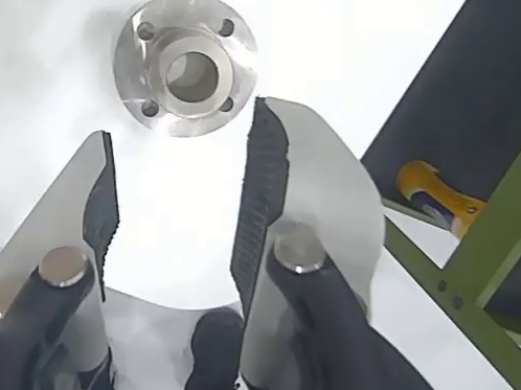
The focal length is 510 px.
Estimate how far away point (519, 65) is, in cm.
73.9
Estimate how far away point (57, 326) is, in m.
0.078
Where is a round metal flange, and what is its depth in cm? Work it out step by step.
Location: (185, 58)
Endpoints: (114, 64), (254, 64)
Size in pixels = 254 − 114 = 140 px
Actual size ≈ 5.4 cm
Distance = focal length × actual size / size in pixels = 510 × 5.4 / 140 = 19.7 cm
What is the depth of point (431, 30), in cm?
20.5
